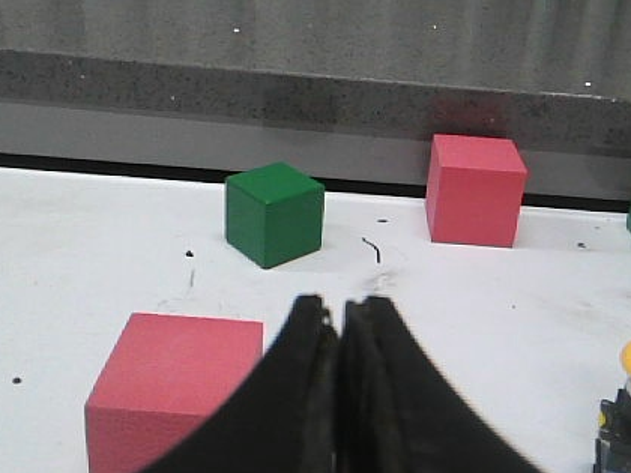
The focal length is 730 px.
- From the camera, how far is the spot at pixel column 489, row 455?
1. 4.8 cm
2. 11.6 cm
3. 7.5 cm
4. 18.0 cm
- 3
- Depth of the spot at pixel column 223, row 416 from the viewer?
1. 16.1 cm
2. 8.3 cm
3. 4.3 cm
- 2
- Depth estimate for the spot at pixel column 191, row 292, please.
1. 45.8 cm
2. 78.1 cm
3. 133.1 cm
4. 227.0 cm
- 1
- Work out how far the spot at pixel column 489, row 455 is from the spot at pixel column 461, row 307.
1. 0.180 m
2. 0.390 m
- 2
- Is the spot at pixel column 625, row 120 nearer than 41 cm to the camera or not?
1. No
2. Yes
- 1
